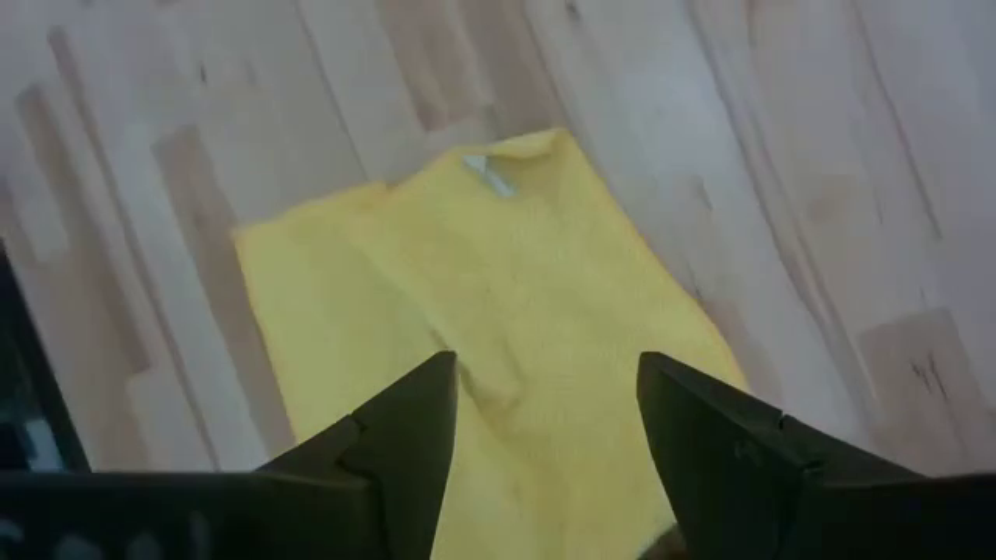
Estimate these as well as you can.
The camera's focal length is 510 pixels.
<question>What about the yellow towel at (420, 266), within 4 inches of the jaw tips? (yes/no)</question>
<answer>no</answer>
